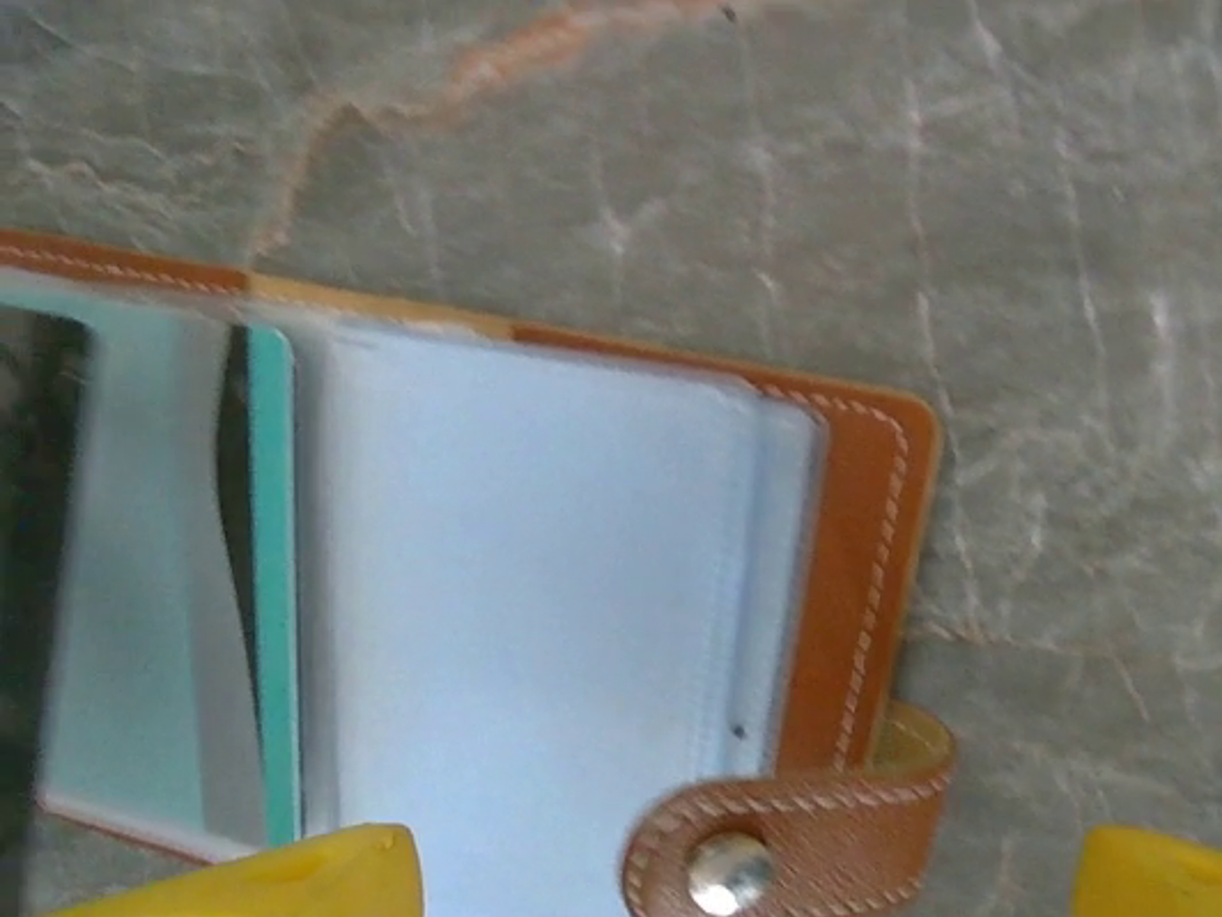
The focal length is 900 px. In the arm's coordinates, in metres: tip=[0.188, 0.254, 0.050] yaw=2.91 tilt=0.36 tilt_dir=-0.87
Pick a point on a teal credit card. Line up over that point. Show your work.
Teal credit card: pixel (171, 745)
Spot straight below the gripper: (759, 846)
Gap right in the picture ≈ -0.108 m
Gap up in the picture ≈ -0.014 m, after correcting for the viewing angle (in raw pixels, the point is above the landing spot)
Picture right, in the arm's axes = (cos(yaw), sin(yaw)) = (cos(2.91), sin(2.91)) = (-0.973, 0.230)
Picture up, in the arm's axes = (-sin(yaw), cos(yaw)) = (-0.230, -0.973)
Move = gap right × picture right + gap up × picture up = -0.108 × (-0.973, 0.230) + (-0.014) × (-0.230, -0.973) = (0.108, -0.011) m
Target = tip + move = (0.188, 0.254) + (0.108, -0.011) = (0.296, 0.243) m
Length of the move = √(0.108² + (-0.011)²) = 0.109 m
Lined up before moving (within 0.02 m)? 0.109 ≥ 0.02, so no
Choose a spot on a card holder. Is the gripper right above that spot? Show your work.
Card holder: pixel (805, 472)
Spot straight below the gripper: (759, 846)
Gap right in the picture ≈ -0.001 m
Gap up in the picture ≈ 0.037 m
Picture right, in the arm's axes = (cos(yaw), sin(yaw)) = (cos(2.91), sin(2.91)) = (-0.973, 0.230)
Picture up, in the arm's axes = (-sin(yaw), cos(yaw)) = (-0.230, -0.973)
Move = gap right × picture right + gap up × picture up = -0.001 × (-0.973, 0.230) + 0.037 × (-0.230, -0.973) = (-0.008, -0.036) m
Target = tip + move = (0.188, 0.254) + (-0.008, -0.036) = (0.180, 0.218) m
Length of the move = √((-0.008)² + (-0.036)²) = 0.037 m
Lined up (within 0.02 m)? 0.037 ≥ 0.02, so no
